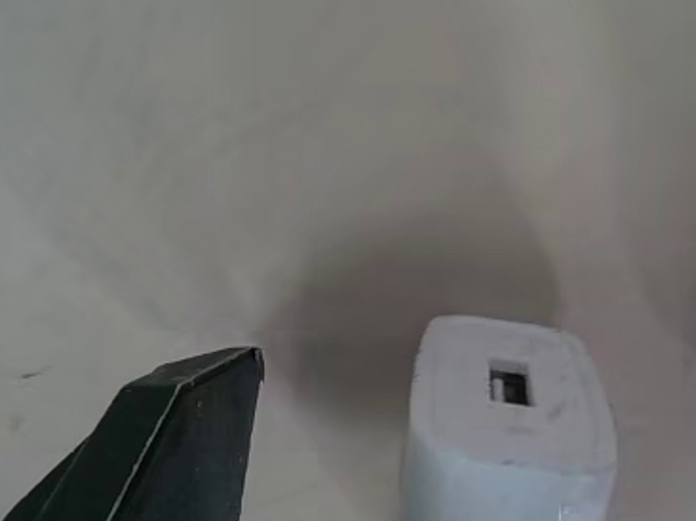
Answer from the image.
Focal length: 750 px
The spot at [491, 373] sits 8.6 centimetres from the camera.
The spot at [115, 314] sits 11.2 centimetres from the camera.
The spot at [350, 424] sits 11.2 centimetres from the camera.
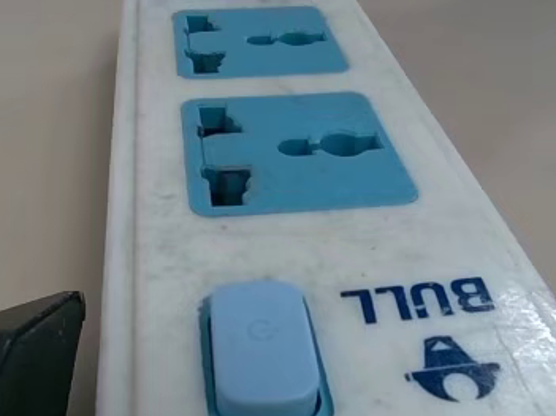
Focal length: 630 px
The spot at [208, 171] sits 9.9 centimetres from the camera.
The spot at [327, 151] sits 10.8 centimetres from the camera.
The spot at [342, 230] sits 8.7 centimetres from the camera.
